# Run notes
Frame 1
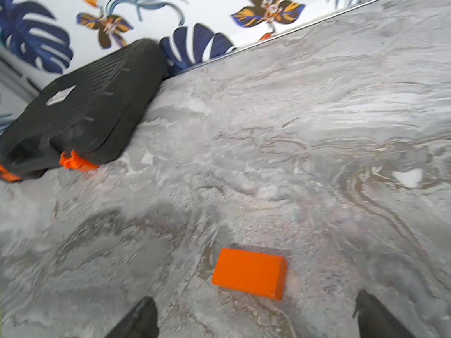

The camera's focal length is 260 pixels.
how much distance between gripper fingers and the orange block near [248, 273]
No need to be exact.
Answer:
~0.12 m.
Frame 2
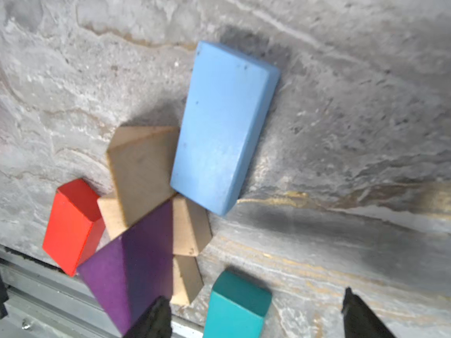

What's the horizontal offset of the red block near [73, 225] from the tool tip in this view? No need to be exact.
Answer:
Left by 0.11 m.
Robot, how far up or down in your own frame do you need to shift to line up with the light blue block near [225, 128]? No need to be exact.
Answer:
Up by 0.05 m.
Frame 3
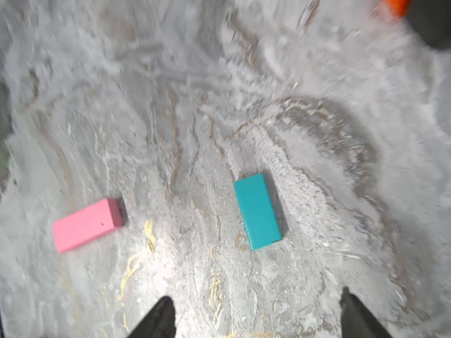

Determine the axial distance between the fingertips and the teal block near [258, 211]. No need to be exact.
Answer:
~0.13 m.
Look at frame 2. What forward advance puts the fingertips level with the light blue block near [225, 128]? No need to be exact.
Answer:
~0.03 m.
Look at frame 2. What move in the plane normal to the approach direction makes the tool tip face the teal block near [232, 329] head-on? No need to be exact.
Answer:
Left by 0.01 m and down by 0.04 m.
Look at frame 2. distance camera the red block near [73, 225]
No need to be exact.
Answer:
~0.16 m.
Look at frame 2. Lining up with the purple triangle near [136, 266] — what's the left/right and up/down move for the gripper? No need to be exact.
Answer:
Left by 0.05 m and up by 0.00 m.
